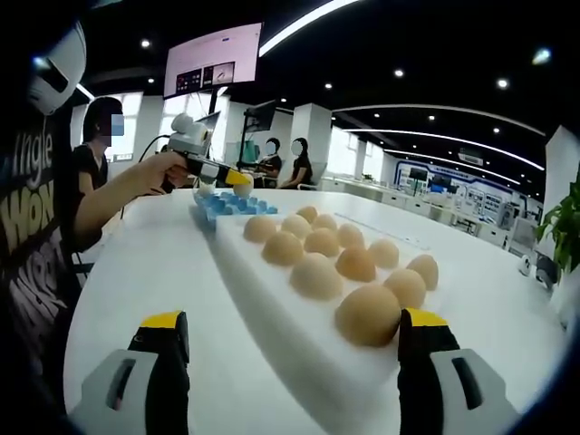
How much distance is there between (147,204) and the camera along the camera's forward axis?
1.358ft

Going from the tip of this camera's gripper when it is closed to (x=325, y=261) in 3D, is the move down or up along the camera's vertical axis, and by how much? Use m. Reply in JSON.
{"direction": "up", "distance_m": 0.026}

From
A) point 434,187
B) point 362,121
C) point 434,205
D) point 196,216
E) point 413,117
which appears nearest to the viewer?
point 196,216

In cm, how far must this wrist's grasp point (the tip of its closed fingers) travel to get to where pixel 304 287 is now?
1.2

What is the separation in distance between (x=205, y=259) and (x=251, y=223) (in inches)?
2.97

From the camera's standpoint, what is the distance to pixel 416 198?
2236mm

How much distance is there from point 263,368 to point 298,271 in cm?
7.8

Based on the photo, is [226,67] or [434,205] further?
[434,205]

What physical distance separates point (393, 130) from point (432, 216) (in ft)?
11.941

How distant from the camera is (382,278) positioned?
162mm

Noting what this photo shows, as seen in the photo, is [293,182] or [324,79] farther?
[324,79]

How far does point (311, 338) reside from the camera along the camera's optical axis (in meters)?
0.095

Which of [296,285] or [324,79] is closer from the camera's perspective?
[296,285]

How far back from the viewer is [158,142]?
322.9 centimetres

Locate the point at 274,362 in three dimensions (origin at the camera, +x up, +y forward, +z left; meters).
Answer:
(-0.092, 0.102, 0.012)

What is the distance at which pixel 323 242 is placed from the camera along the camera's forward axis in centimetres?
20.3

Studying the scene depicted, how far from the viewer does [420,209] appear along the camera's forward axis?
2.172 metres

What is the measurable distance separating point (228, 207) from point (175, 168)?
14.2 centimetres

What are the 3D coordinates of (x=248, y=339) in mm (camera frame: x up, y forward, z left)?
(-85, 120, 33)

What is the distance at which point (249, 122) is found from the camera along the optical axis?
1.821m

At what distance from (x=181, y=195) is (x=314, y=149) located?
418.0 cm

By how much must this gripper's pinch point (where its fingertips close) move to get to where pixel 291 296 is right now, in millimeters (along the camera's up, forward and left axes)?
(4, 1, 12)

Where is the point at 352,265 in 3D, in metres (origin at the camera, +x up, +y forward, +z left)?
(-0.038, 0.165, -0.054)

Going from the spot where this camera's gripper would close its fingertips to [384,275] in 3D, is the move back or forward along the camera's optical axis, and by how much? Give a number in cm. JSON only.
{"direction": "forward", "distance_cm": 4.0}

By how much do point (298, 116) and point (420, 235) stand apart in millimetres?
4580

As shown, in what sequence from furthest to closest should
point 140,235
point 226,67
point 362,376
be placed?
point 226,67, point 140,235, point 362,376

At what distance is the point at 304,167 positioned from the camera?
2.350 metres
